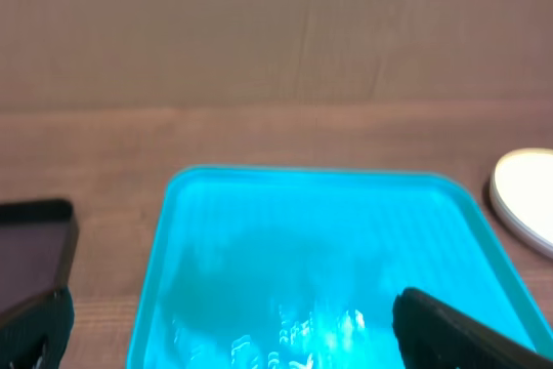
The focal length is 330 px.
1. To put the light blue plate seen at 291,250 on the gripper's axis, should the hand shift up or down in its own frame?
down
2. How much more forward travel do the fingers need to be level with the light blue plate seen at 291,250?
0.257m
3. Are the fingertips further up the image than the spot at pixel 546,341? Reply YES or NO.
YES
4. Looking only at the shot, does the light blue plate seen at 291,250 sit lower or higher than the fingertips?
higher
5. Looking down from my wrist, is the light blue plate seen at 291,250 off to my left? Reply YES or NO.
NO
